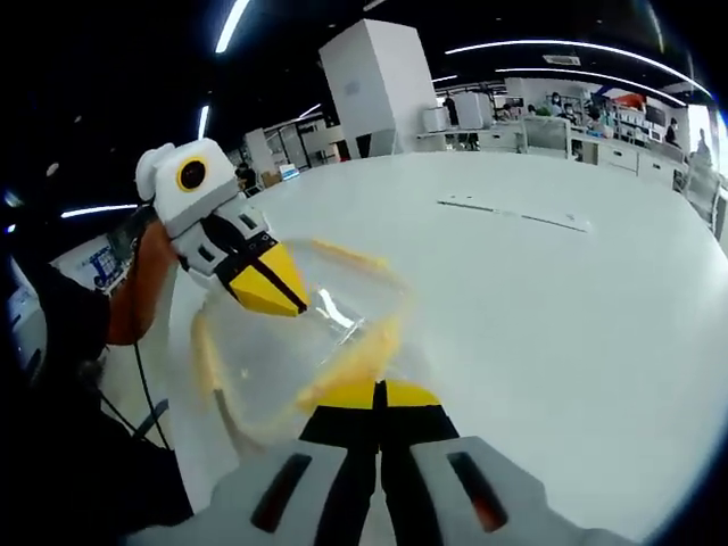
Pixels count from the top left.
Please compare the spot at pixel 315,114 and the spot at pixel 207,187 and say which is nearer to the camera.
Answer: the spot at pixel 207,187
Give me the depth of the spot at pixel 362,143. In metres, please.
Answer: around 2.77 metres
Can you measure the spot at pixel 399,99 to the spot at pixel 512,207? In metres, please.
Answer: around 2.99 metres
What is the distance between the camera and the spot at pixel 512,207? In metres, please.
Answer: around 0.37 metres
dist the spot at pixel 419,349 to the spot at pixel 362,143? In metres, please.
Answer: around 3.13 metres
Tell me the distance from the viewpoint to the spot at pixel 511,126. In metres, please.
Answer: around 1.66 metres
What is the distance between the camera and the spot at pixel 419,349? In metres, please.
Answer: around 0.20 metres
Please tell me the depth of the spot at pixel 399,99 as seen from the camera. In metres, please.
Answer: around 2.46 metres
